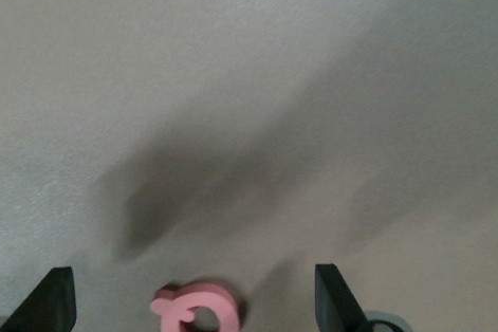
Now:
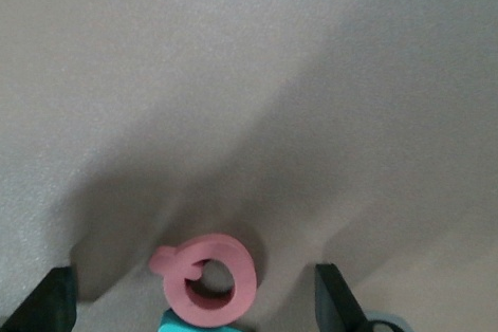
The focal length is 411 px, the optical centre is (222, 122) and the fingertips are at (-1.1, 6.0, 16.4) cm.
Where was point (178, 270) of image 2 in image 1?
[175, 312]
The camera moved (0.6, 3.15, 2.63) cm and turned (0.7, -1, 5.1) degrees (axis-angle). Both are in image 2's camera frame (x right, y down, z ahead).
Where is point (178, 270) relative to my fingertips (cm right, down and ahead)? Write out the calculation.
Match in image 1: (175, 312)
Lens distortion: small
Corrected for the turn = (175, 312) rotated by (-0.7, 1, -5.1) degrees = (199, 321)
Parallax in y = 321 − 270 = 51 px
Pixels from centre = 321 − 122 = 199 px
Depth = (focal length × move down − pixels from centre × move ahead) ÷ parallax = (411 × 3.15 − 199 × 2.63) ÷ 51 = (1294.65 − 523.37) ÷ 51 = 771.28 ÷ 51 = 15.1 cm
Right of the camera = (x − centre x) × depth ÷ focal length = (178 − 222) × 15.1 ÷ 411 = -1.6 cm
Down from the camera = (y − centre y) × depth ÷ focal length = (270 − 122) × 15.1 ÷ 411 = 5.4 cm
Offset = (right, down, depth) − fingertips = (-1.6, 5.4, 15.1) − (-1.1, 6.0, 16.4) = (-0.5, -0.6, -1.3) cm
Between the fingers? yes
